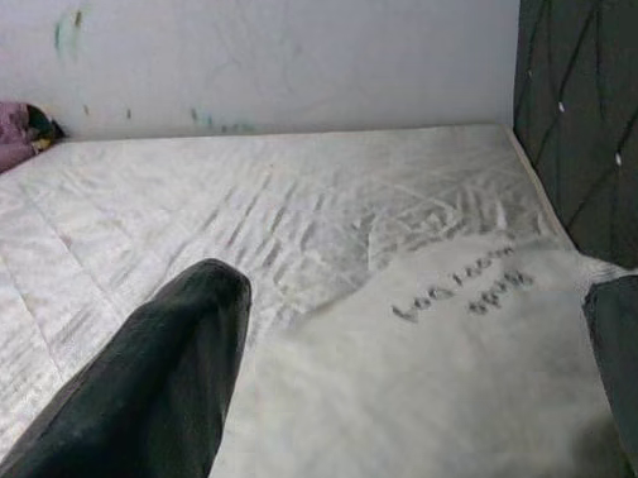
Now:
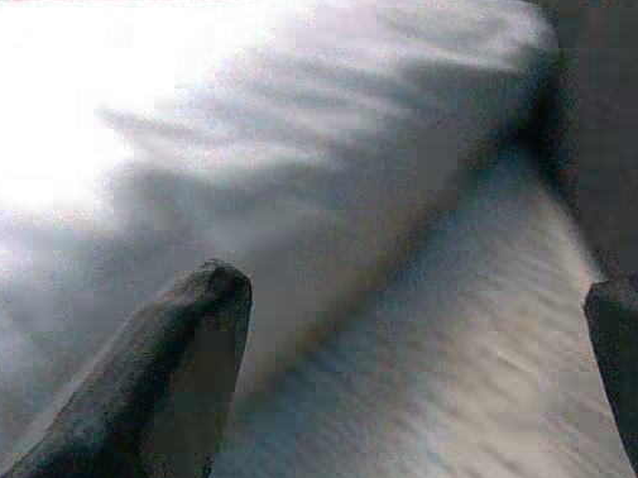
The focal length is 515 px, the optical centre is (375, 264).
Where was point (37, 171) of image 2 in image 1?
out of view
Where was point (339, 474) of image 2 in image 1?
out of view
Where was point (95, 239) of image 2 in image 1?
out of view
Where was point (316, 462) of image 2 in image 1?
out of view
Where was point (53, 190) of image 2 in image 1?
out of view
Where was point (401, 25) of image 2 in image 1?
[563, 371]
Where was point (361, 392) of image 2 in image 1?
out of view
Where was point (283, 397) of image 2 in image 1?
out of view
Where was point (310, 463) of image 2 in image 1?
out of view
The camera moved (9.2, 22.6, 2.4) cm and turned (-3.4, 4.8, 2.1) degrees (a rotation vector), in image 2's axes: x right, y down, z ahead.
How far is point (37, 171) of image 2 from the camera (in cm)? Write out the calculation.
Same point in image 1: out of view, so can't triangulate
Depth by eye ~ 19.4 cm
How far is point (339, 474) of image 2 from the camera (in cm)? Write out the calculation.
Same point in image 1: out of view, so can't triangulate
Depth by eye ~ 24.9 cm
